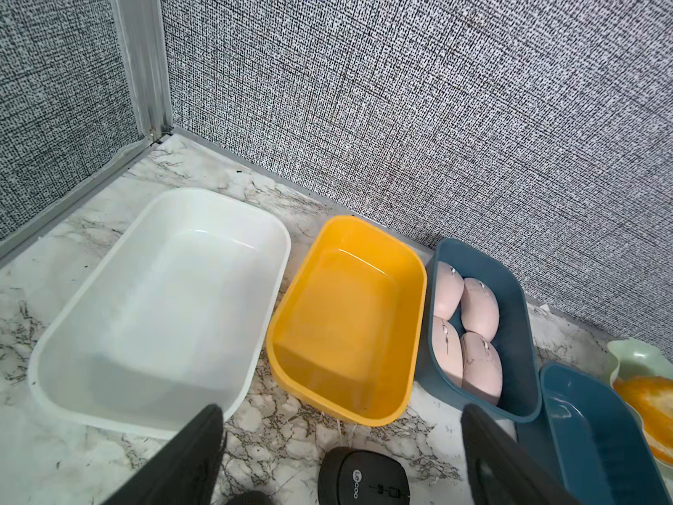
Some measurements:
How far from the camera would you say the surface at x=514, y=226 is? (in cm) Roughly is fine. Tell me briefly. Approximately 50 cm.
From the viewpoint of this shot, is the surface at x=616, y=176 under 20 cm away? Return a boolean. false
How far away does the surface at x=496, y=237 sit from the point where this was shot? (in cm) Roughly is fine. Tell me briefly. 52 cm or so.
Does the surface at x=420, y=263 fall at a range of less than 82 cm from the camera? Return a boolean. true
Compute the norm of the vector from the surface at x=514, y=226 to the surface at x=496, y=237. (in cm) Roughly is fine. Tell me briefly. About 3 cm, straight-line.
Let me know the depth of the surface at x=183, y=244. (in cm) Roughly is fine. Tell me briefly. Roughly 37 cm.
depth of the surface at x=589, y=317
(in cm) Roughly is fine. Tell me briefly. The depth is 58 cm.
